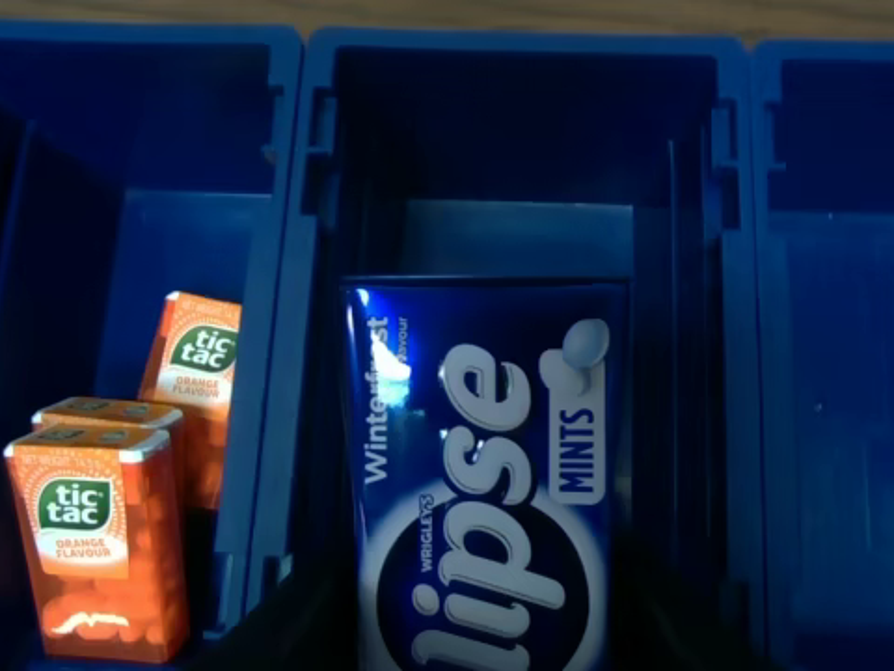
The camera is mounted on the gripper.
Quick one: gripper-relative move to the blue mint box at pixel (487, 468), all three components? Answer in centimeters. Roughly is fine. Answer in JSON. Use signs: + is left and down and forward.
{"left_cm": 0, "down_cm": -3, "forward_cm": -2}
Side offset from my fingertips to the blue tray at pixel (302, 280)? Answer in centimeters. Roughly is fine. Answer in JSON. Use signs: + is left.
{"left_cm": 4}
From this vantage point, how far off is the blue tray? Answer in centimeters. Roughly is fine. Answer in JSON.
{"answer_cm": 13}
